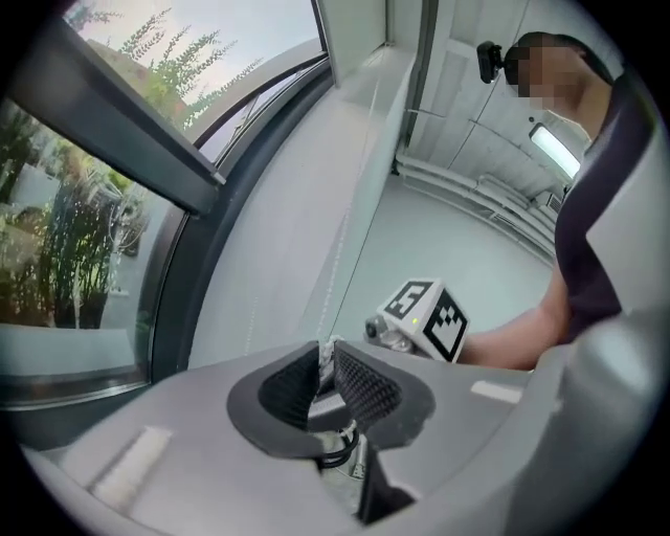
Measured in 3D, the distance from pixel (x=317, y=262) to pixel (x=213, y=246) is 22.1 cm.
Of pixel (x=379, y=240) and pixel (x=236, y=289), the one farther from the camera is pixel (x=379, y=240).
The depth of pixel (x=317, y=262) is 26.5 cm.
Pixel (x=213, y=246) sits 27.8 cm from the camera.
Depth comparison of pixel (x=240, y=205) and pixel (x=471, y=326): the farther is pixel (x=471, y=326).
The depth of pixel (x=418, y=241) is 172.0 cm.
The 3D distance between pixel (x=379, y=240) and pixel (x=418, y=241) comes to 47.4 cm.
